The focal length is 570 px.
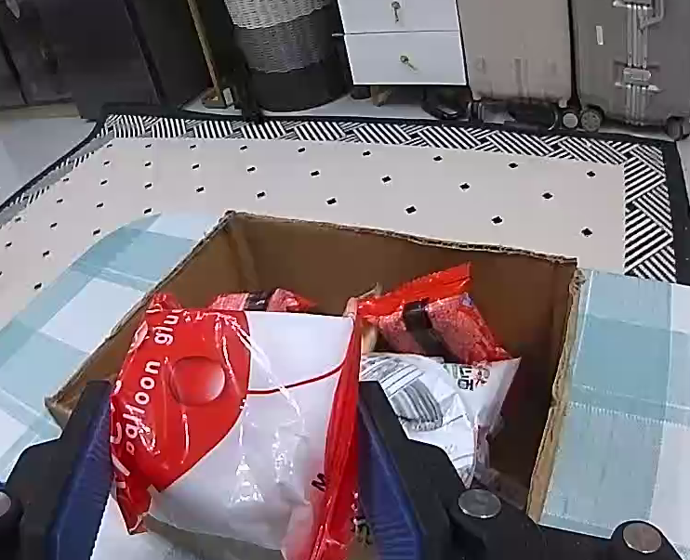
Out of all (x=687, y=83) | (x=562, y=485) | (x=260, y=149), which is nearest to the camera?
(x=562, y=485)

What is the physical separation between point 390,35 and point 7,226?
1.449 meters

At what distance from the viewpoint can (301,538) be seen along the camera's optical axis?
0.106 meters

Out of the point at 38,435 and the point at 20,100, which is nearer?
the point at 38,435

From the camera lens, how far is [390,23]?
5.474ft

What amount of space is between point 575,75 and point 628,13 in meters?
0.282

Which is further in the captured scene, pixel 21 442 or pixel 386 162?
pixel 386 162

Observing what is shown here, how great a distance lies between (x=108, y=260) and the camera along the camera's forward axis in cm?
54.1

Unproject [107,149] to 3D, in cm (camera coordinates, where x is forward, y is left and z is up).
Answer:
(207.9, 92.6, 51.7)

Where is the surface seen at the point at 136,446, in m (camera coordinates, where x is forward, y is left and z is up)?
(0.109, 0.042, -0.035)

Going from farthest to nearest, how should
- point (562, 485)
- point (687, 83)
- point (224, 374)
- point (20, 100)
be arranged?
point (20, 100)
point (687, 83)
point (562, 485)
point (224, 374)

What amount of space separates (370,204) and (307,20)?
809mm

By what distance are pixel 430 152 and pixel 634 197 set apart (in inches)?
23.96

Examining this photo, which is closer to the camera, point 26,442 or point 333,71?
point 26,442

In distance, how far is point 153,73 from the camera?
2095 millimetres

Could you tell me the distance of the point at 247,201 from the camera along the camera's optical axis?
158.5 cm

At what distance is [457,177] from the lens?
1513mm

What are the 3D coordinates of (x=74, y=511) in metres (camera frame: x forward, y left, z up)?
(0.078, 0.041, -0.037)

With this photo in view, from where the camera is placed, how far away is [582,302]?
398 millimetres

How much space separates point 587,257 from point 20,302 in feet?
4.687

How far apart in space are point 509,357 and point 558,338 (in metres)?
0.028

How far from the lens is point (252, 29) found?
72.96 inches

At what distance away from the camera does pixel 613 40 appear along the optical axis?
1372mm
